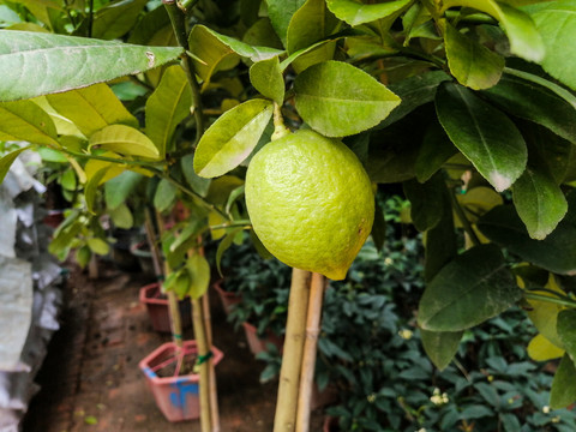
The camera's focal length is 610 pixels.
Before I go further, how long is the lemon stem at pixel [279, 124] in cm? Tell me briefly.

2.2 cm.

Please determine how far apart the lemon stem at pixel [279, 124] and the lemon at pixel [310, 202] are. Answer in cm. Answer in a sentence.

The distance is about 5.9 cm.

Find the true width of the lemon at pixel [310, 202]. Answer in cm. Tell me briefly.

Close to 7.3 cm.

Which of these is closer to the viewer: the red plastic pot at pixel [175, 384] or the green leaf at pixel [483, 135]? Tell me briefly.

the green leaf

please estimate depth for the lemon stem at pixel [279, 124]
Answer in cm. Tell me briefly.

38.0 cm or so.

